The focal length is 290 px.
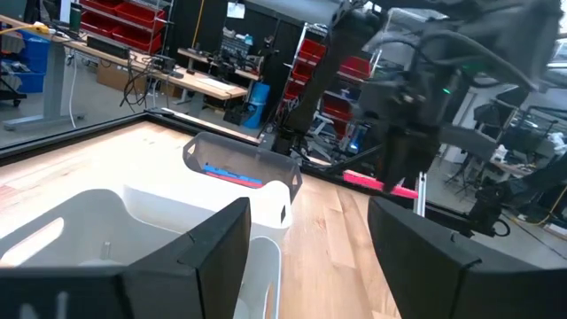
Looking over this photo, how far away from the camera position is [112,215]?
26.8 centimetres

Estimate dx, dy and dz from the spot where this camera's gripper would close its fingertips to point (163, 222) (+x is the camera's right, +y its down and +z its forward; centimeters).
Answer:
(-13.9, 4.5, 19.2)

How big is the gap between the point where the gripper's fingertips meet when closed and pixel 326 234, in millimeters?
419

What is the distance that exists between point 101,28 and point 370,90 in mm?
5397

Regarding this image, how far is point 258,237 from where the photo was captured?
0.291 metres

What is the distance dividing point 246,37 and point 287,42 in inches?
27.33

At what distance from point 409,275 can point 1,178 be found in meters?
0.487

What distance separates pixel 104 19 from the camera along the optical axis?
4375mm

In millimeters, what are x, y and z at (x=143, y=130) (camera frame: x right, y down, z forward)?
(-337, -75, 679)

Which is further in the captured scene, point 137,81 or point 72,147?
point 137,81

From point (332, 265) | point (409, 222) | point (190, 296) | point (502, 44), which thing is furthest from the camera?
point (332, 265)

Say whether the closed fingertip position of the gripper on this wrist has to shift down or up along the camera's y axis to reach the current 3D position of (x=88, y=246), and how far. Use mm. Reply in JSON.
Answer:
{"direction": "down", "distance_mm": 60}

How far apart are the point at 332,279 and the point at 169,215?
0.235 m

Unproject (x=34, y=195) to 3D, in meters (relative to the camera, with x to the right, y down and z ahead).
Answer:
(-0.312, 0.041, 0.353)

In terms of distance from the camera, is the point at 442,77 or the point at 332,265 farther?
the point at 332,265

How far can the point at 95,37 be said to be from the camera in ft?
6.424

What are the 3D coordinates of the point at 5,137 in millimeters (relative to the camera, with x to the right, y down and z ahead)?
(-2034, -178, 2064)

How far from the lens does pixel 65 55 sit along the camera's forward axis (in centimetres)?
237.3

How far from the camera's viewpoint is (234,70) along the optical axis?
2.645m

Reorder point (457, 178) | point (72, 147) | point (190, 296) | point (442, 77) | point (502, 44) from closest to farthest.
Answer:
point (190, 296)
point (502, 44)
point (442, 77)
point (72, 147)
point (457, 178)

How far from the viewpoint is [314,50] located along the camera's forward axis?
4.651 meters

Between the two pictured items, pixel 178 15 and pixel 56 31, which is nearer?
pixel 56 31

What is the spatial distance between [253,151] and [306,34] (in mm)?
4626

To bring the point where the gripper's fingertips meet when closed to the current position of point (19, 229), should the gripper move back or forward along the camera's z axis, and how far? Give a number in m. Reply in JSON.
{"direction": "forward", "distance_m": 0.090}

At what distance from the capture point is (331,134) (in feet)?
14.255

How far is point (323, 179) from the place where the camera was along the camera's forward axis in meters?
0.777

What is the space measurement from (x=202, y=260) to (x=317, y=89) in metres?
0.628
